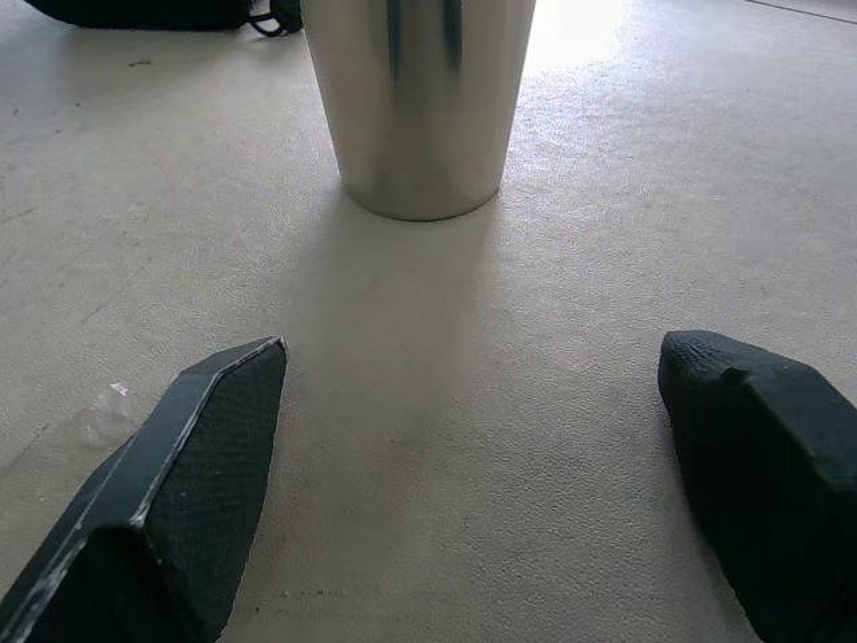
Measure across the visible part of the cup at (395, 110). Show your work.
Physical size: about 4.6 cm
Edge pixels: (324, 110), (514, 110)
Size in the image = 514 - 324 = 190 px
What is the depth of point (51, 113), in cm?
18.7
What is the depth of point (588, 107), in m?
0.179
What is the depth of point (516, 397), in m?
0.101
